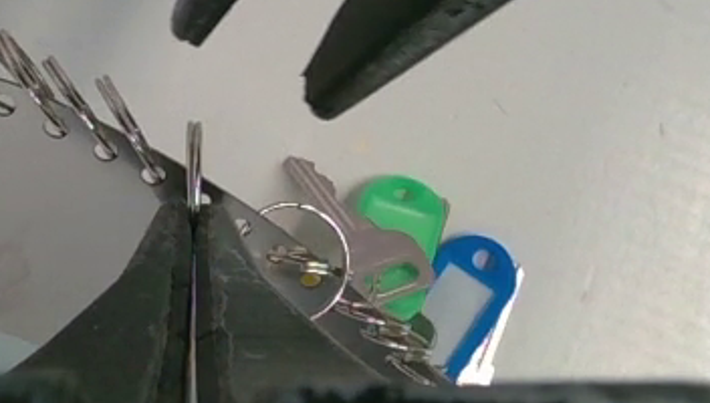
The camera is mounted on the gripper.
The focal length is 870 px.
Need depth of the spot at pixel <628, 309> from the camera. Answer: 247 millimeters.
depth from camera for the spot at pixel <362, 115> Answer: 246 millimeters.
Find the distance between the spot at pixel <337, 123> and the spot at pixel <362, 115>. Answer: 7 millimeters.
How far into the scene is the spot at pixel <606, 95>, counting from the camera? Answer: 255 millimeters.
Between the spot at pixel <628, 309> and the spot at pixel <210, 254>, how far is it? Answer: 160 millimeters.
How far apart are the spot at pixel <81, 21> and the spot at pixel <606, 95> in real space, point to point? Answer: 150 millimeters.
